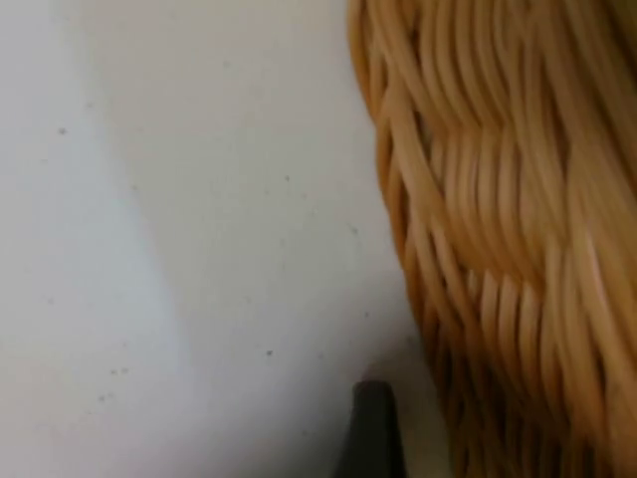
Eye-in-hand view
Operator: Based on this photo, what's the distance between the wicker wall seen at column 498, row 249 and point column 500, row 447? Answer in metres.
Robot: ~0.042 metres
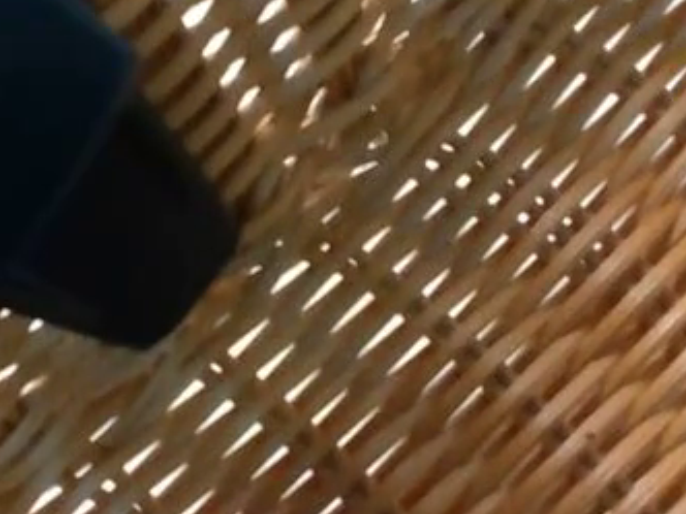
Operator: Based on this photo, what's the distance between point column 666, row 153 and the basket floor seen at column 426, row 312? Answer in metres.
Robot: ~0.045 metres
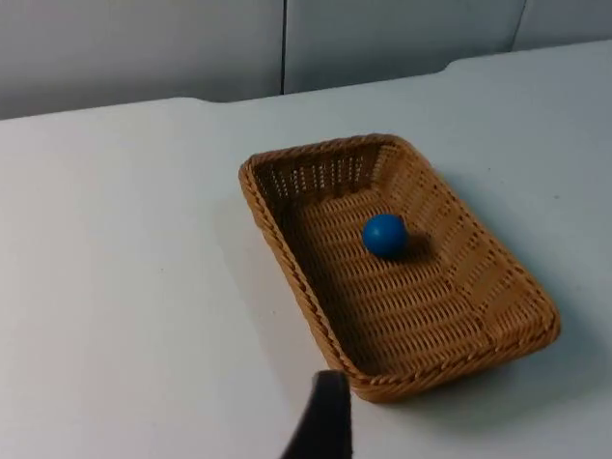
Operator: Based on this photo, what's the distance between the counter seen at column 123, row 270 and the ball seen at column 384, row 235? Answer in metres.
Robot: ~0.253 metres
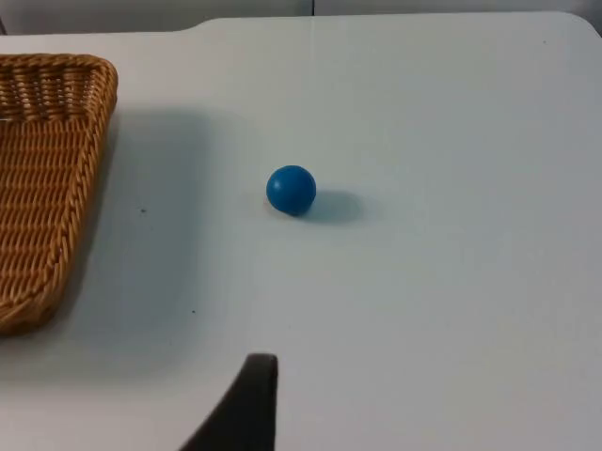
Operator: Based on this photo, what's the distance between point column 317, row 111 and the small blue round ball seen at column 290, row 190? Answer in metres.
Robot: ~0.162 metres
